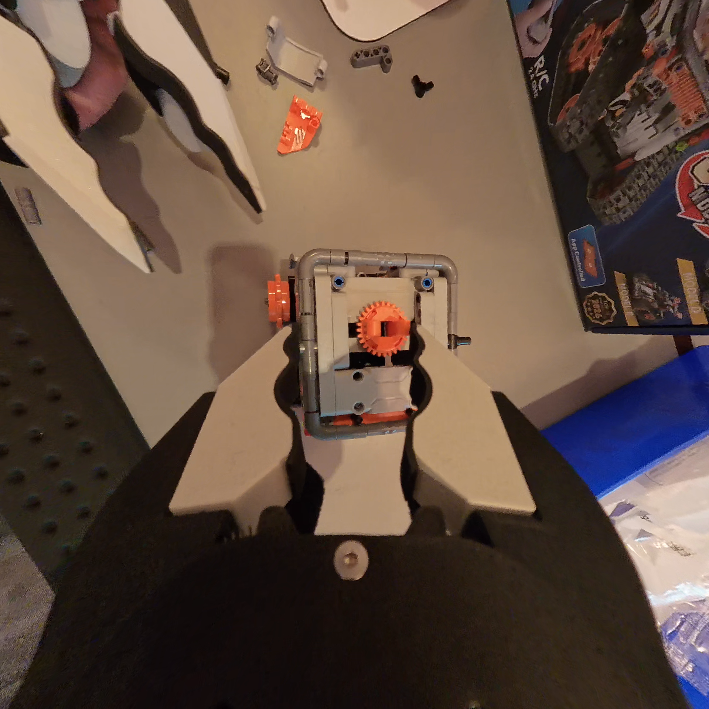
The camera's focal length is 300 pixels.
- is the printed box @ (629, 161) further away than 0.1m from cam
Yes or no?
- yes
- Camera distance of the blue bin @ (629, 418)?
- 0.247m
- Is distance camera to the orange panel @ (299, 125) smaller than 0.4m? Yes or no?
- yes
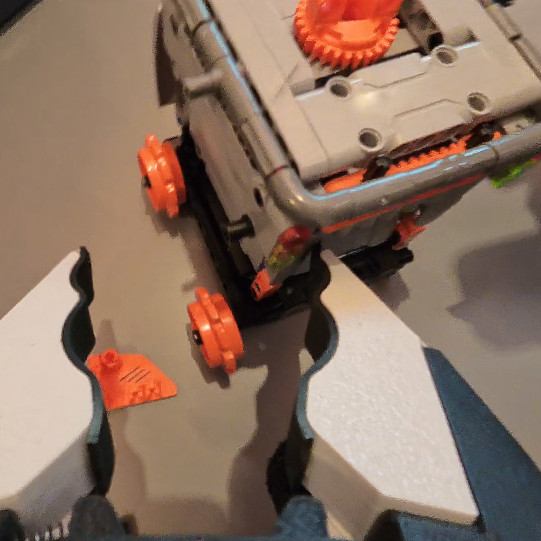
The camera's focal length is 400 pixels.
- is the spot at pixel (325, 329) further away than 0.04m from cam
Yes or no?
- yes
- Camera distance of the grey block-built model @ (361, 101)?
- 0.110m
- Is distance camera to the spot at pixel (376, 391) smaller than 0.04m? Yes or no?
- no
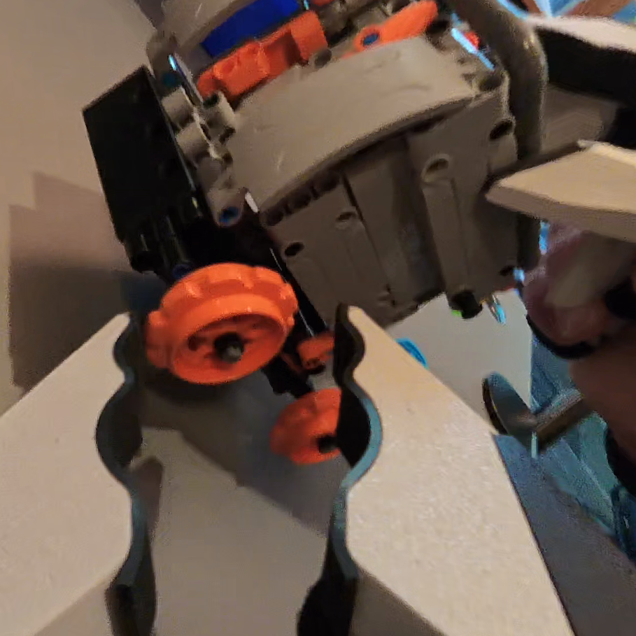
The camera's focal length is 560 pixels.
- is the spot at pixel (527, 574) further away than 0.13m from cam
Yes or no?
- no
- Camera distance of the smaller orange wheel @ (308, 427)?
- 0.183m
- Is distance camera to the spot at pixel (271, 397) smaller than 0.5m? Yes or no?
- yes
